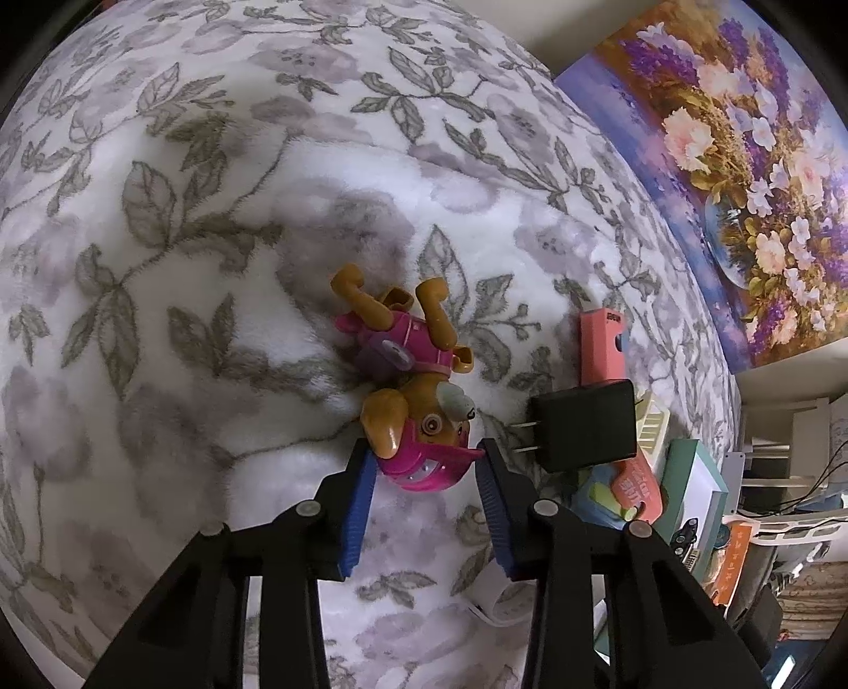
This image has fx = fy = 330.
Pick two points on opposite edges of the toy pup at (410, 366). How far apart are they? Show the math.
Actual size: about 7.7 cm
Edges: (391, 288), (442, 489)
Size in pixels = sqrt((442 - 391)^2 + (489 - 288)^2) = 207 px
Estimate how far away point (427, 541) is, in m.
0.133
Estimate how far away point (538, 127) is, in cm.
20.6
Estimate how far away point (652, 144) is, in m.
0.244
